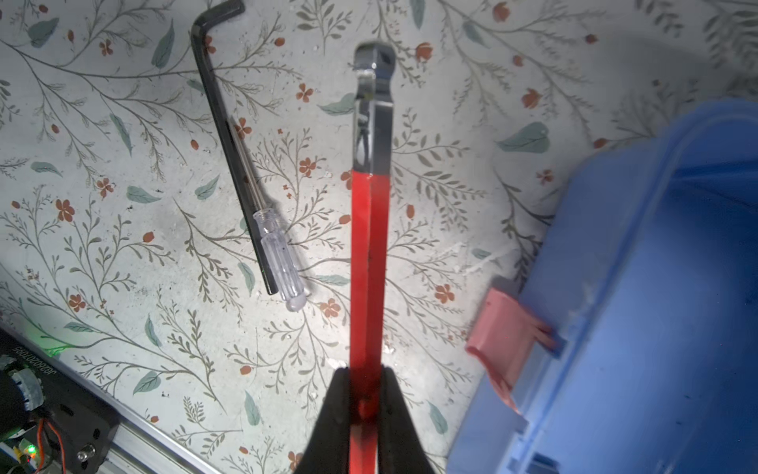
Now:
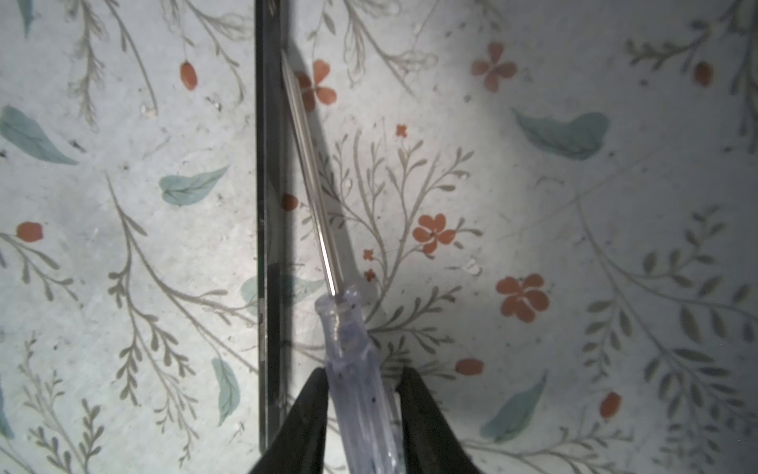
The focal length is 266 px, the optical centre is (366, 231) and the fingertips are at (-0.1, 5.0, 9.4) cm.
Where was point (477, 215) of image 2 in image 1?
[321, 151]
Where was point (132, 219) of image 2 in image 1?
[188, 213]
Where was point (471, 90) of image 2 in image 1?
[299, 104]
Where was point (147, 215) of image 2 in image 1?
[193, 208]
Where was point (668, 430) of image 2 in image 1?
[440, 212]
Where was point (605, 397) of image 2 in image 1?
[406, 208]
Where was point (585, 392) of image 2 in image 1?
[397, 209]
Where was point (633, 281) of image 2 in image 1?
[393, 152]
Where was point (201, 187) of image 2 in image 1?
[211, 187]
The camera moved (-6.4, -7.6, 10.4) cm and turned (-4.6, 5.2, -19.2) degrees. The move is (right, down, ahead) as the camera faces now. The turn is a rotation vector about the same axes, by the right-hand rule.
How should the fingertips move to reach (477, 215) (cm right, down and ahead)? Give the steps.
Same point in image 1: (321, 151)
Lens distortion: small
With the camera's turn undone = (321, 151) rotated by (4.6, -5.2, 19.2) degrees = (328, 111)
Disparity in x = 328 − 477 = -149 px
Pixels from centre = 328 − 366 = -38 px
Depth = (focal length × move right − pixels from centre × move ahead) / disparity = (266 × (-6.4) − (-38) × 10.4) / (-149) = (-1702.4 − (-395.2)) / (-149) = -1307.2 / (-149) = 8.8 cm
Right of the camera = (x − centre x) × depth / focal length = (477 − 366) × 8.8 / 266 = 3.7 cm
Down from the camera = (y − centre y) × depth / focal length = (215 − 231) × 8.8 / 266 = -0.5 cm
Offset = (right, down, depth) − fingertips = (3.7, -0.5, 8.8) − (-0.1, 5.0, 9.4) = (3.8, -5.5, -0.6) cm
If I closed now, would that point be between the fingertips? no
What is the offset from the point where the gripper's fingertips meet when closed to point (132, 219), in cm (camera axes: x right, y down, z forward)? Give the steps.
Same point in image 1: (188, 213)
Lens distortion: small
With the camera's turn undone = (188, 213) rotated by (4.6, -5.2, 19.2) degrees = (169, 123)
Disparity in y = 123 − 219 = -96 px
Pixels from centre = 123 − 231 = -108 px
Depth = (focal length × move down − pixels from centre × move ahead) / disparity = (266 × (-7.6) − (-108) × 10.4) / (-96) = (-2021.6 − (-1123.2)) / (-96) = -898.4 / (-96) = 9.4 cm
Right of the camera = (x − centre x) × depth / focal length = (132 − 366) × 9.4 / 266 = -8.3 cm
Down from the camera = (y − centre y) × depth / focal length = (219 − 231) × 9.4 / 266 = -0.4 cm
Offset = (right, down, depth) − fingertips = (-8.3, -0.4, 9.4) − (-0.1, 5.0, 9.4) = (-8.2, -5.4, 0.0) cm
If I closed now, would that point be between the fingertips? no
